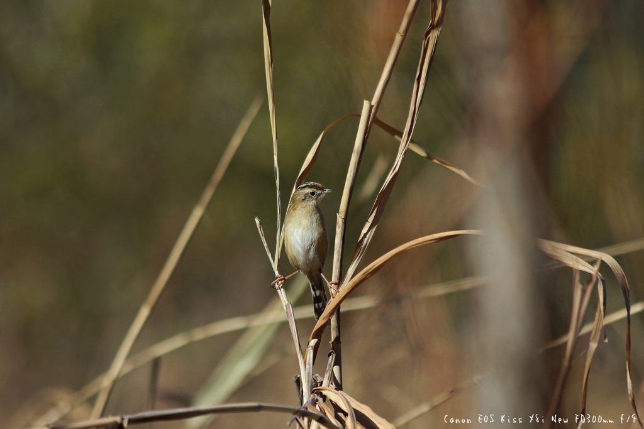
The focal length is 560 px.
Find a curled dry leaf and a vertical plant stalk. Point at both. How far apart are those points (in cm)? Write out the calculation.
Curled dry leaf: pixel (376, 268), depth ≈ 35.9 cm
Vertical plant stalk: pixel (172, 260), depth ≈ 49.9 cm
Difference in the image plane ≈ 16.7 cm
Depth difference = 49.9 - 35.9 = 14.0 cm
Distance = √(difference in the image plane² + depth difference²) = √(16.7² + 14.0²) = 21.8 cm
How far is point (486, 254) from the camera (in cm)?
32.7
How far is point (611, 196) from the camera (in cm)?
35.1
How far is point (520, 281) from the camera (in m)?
0.317
